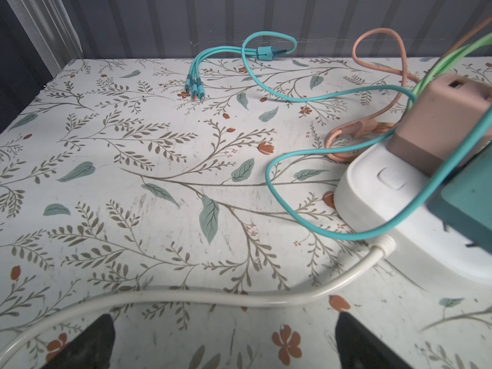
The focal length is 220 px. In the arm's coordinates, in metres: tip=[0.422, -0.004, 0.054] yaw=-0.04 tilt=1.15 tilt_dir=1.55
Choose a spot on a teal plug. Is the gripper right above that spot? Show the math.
Teal plug: at (487, 203)
Spot straight below the gripper: (225, 344)
Error right in the picture ≈ 0.129 m
Error up in the picture ≈ 0.045 m
Picture right, in the arm's axes = (cos(yaw), sin(yaw)) = (cos(-0.04), sin(-0.04)) = (0.999, -0.040)
Picture up, in the arm's axes = (-sin(yaw), cos(yaw)) = (0.040, 0.999)
Move = error right × picture right + error up × picture up = 0.129 × (0.999, -0.040) + 0.045 × (0.040, 0.999) = (0.131, 0.040) m
Target = tip + move = (0.422, -0.004) + (0.131, 0.040) = (0.553, 0.036) m
Length of the move = √(0.131² + 0.040²) = 0.137 m
Lined up (within 0.02 m)? 0.137 ≥ 0.02, so no
